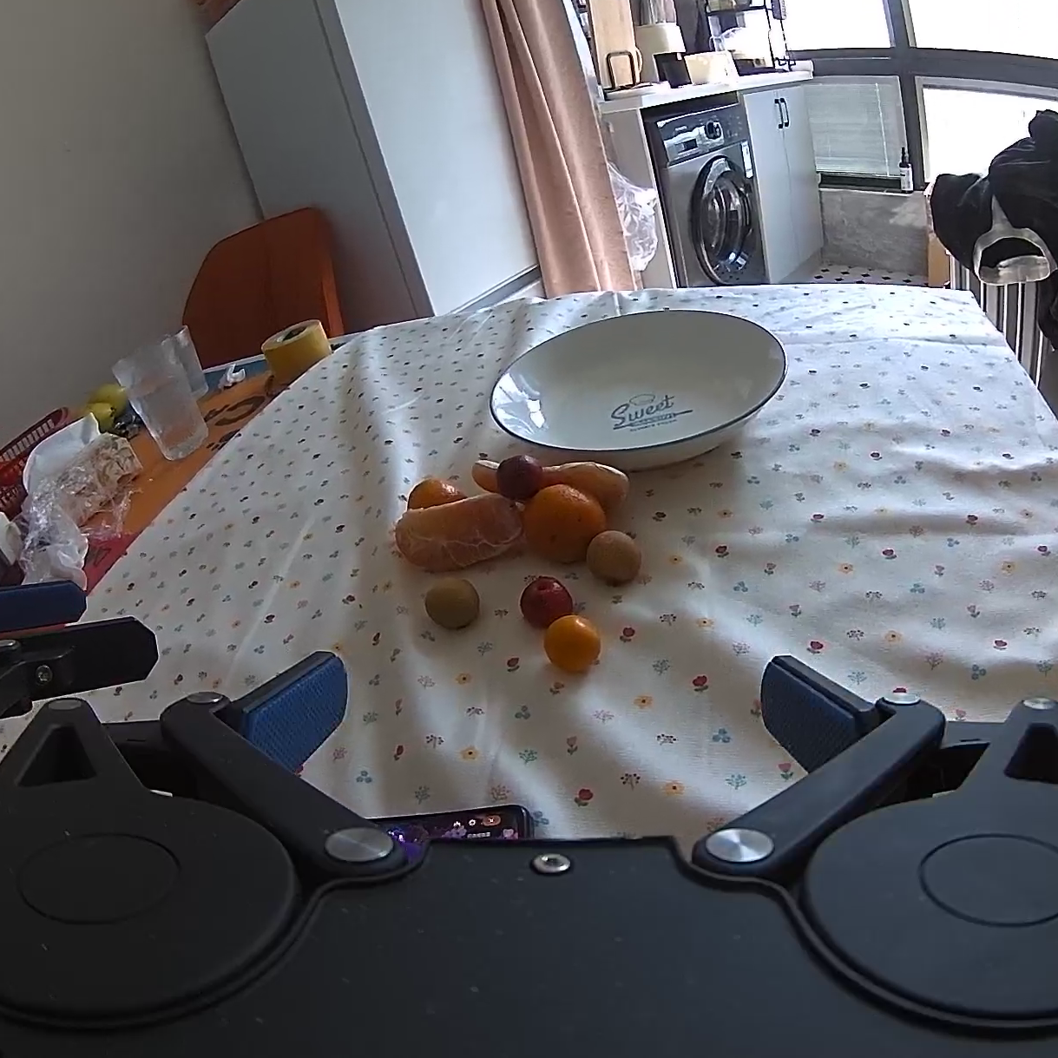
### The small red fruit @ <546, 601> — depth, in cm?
It's about 31.2 centimeters away.

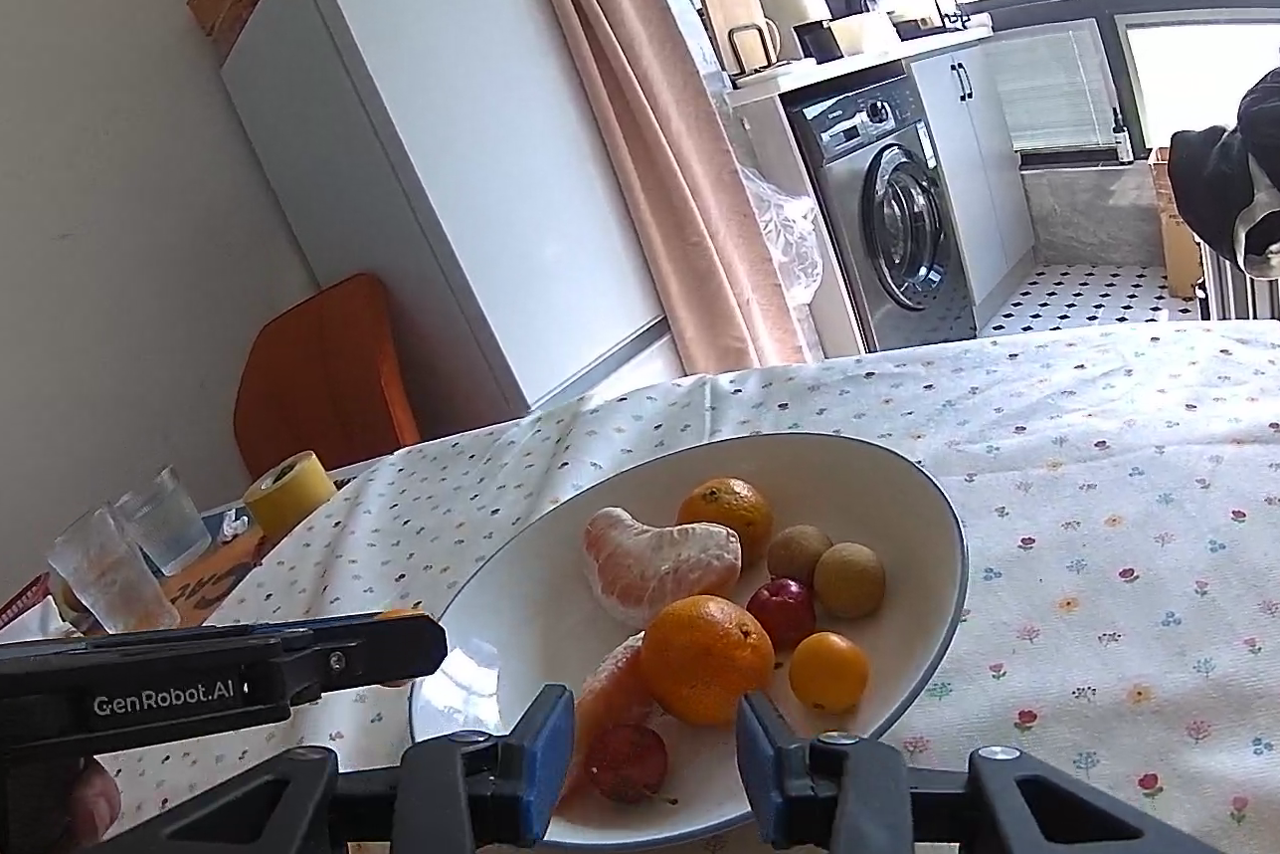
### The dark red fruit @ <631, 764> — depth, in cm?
It's about 21.9 centimeters away.

